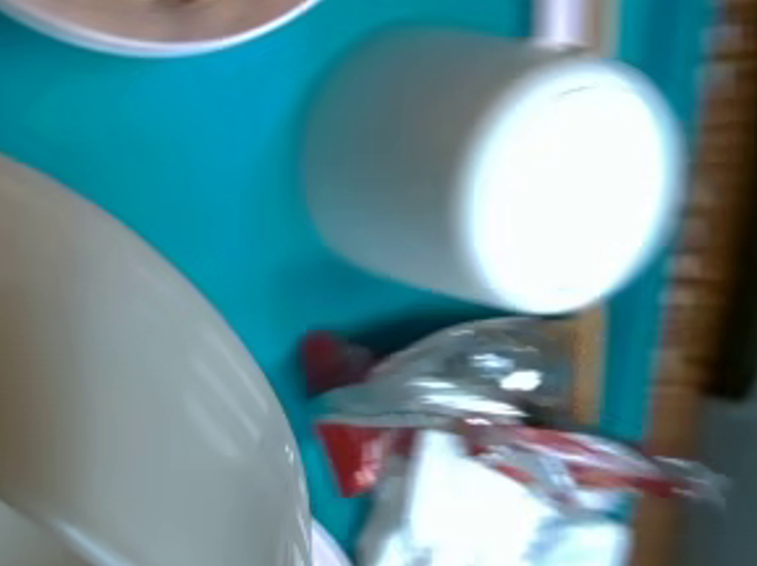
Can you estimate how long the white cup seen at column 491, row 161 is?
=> 3.9 inches
